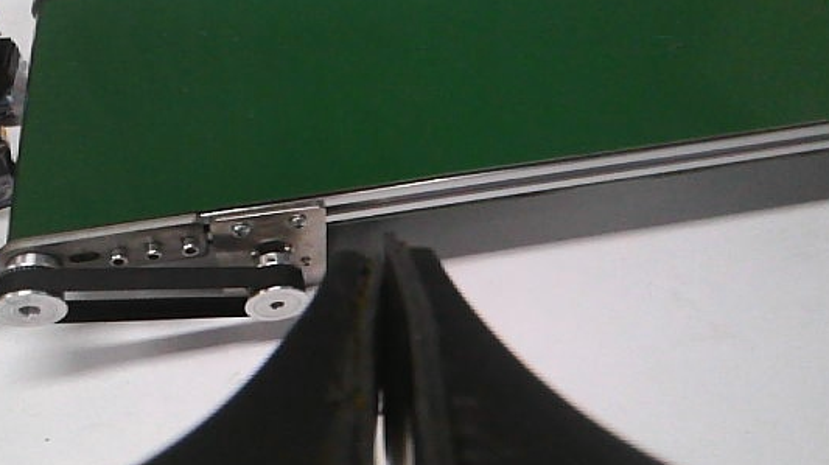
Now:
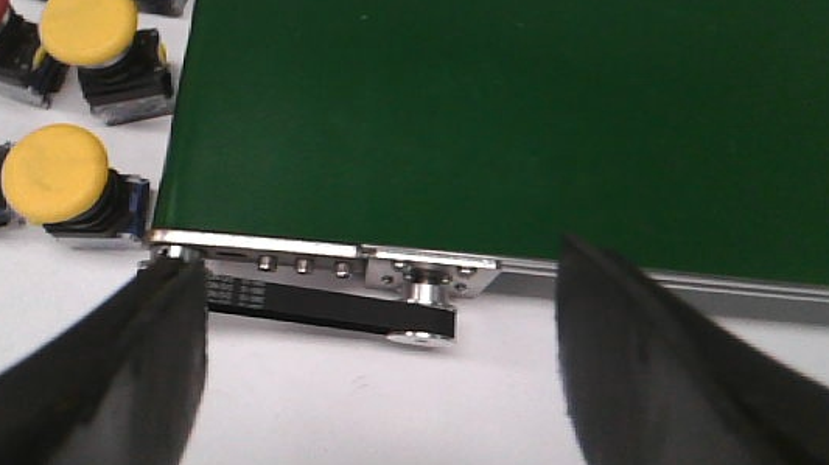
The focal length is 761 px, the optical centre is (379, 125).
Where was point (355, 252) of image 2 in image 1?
[195, 219]
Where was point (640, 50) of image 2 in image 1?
[405, 36]
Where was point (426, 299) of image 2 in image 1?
[274, 263]
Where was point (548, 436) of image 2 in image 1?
hidden
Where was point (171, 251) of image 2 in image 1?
[26, 260]
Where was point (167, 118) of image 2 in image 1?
hidden
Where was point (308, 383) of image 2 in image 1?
[187, 394]
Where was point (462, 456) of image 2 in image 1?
hidden
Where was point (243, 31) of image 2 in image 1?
[73, 84]
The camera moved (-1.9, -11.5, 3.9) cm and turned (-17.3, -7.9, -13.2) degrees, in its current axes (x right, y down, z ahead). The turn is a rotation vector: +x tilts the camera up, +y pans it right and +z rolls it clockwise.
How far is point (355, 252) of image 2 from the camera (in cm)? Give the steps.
Match in image 1: (195, 219)
Lens distortion: small
With the camera's turn undone = (195, 219) rotated by (17.3, 7.9, 13.2) degrees = (311, -43)
Shift in y = -43 - 252 = -295 px
Pixels from centre = -43 - 125 = -168 px
Depth = (focal length · move down - pixels from centre · move ahead) / shift = (761 · (-11.5) - (-168) · 3.9) / (-295) = (-8751.5 - (-655.2)) / (-295) = -8096.3 / (-295) = 27.4 cm
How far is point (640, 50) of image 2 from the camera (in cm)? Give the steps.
Match in image 1: (405, 36)
Lens distortion: small
With the camera's turn undone = (405, 36) rotated by (17.3, 7.9, 13.2) degrees = (568, -193)
Shift in y = -193 - 50 = -243 px
Pixels from centre = -193 - 125 = -318 px
Depth = (focal length · move down - pixels from centre · move ahead) / shift = (761 · (-11.5) - (-318) · 3.9) / (-243) = (-8751.5 - (-1240.2)) / (-243) = -7511.3 / (-243) = 30.9 cm
